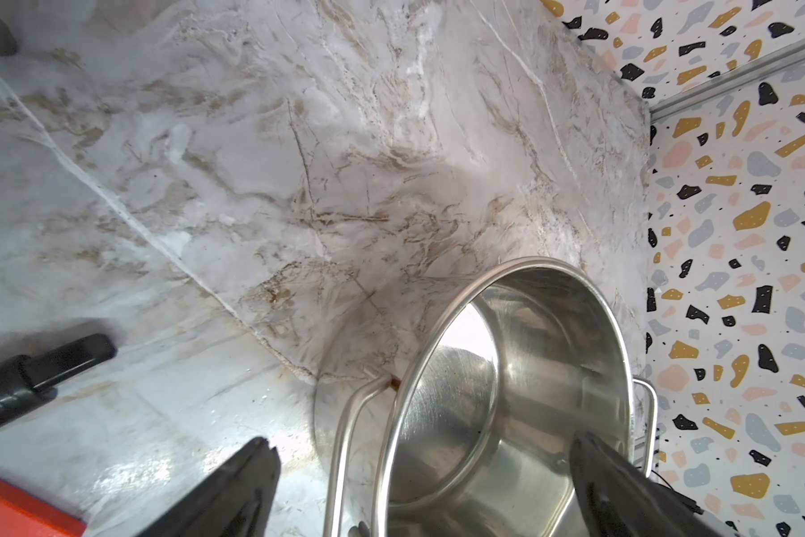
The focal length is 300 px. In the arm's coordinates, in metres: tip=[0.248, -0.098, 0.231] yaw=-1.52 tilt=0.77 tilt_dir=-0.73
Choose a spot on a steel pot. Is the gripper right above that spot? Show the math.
Steel pot: pixel (510, 395)
Going straight down, the gripper lands at: (356, 399)
Gap right in the picture ≈ 0.259 m
Gap up in the picture ≈ -0.076 m
Picture right, in the arm's axes = (cos(yaw), sin(yaw)) = (cos(-1.52), sin(-1.52)) = (0.051, -0.999)
Picture up, in the arm's axes = (-sin(yaw), cos(yaw)) = (0.999, 0.051)
Move = gap right × picture right + gap up × picture up = 0.259 × (0.051, -0.999) + (-0.076) × (0.999, 0.051) = (-0.063, -0.263) m
Goal = tip + move = (0.248, -0.098) + (-0.063, -0.263) = (0.185, -0.361) m
Distance to move = √((-0.063)² + (-0.263)²) = 0.270 m
Lined up (within 0.02 m)? 0.270 ≥ 0.02, so no
